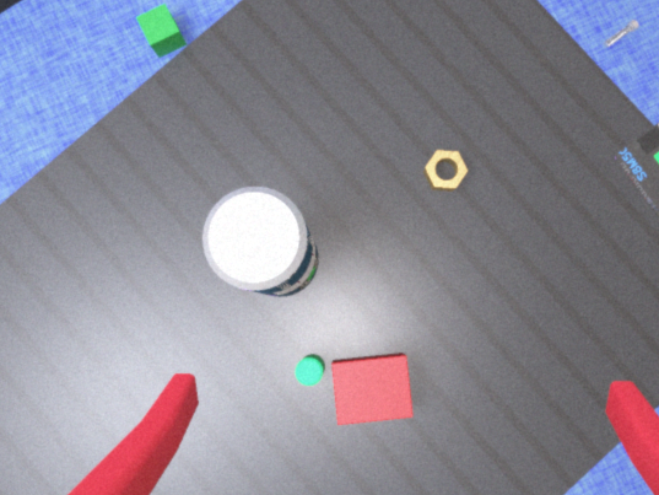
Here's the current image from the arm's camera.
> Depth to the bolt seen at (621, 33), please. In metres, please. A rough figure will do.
0.46
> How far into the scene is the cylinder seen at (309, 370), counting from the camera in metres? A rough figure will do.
0.40
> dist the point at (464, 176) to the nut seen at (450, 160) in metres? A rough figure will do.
0.02
